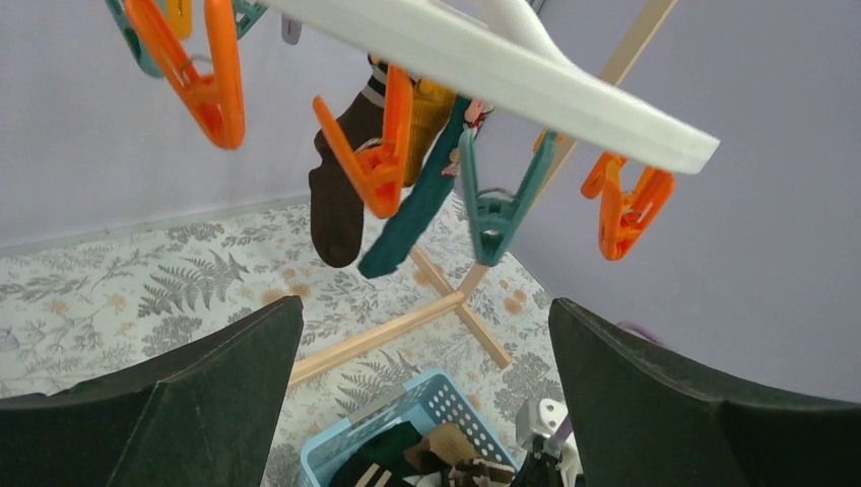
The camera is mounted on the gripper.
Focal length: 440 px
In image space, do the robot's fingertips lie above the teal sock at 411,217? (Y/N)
N.
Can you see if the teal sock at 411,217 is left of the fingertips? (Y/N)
Y.
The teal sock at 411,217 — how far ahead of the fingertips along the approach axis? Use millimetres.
277mm.
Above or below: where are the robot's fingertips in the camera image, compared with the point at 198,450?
Above.
